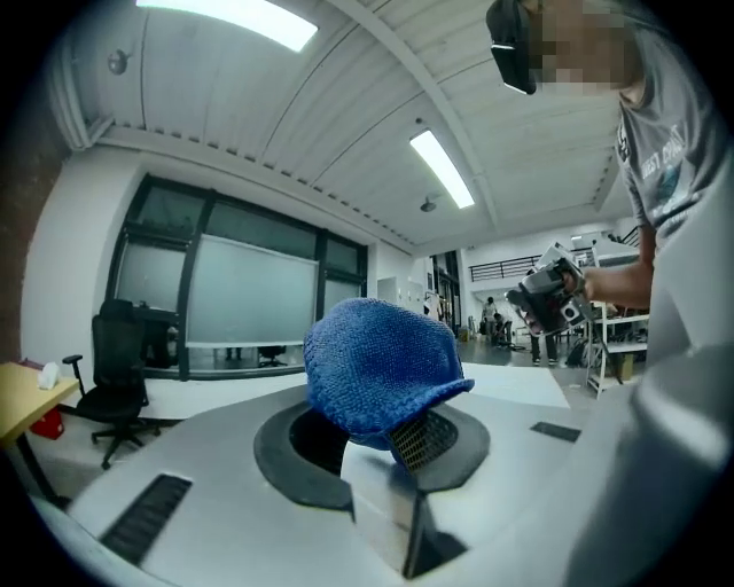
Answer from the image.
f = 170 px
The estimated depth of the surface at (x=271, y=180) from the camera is 1.8 m.
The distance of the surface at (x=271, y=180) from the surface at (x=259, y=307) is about 1.6 m.
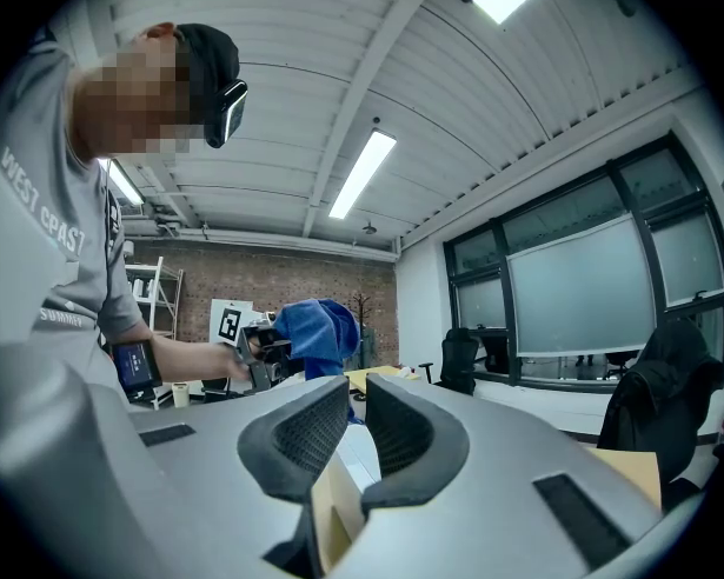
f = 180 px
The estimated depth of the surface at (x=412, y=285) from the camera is 3.2 m.
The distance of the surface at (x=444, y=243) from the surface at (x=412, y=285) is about 0.9 m.
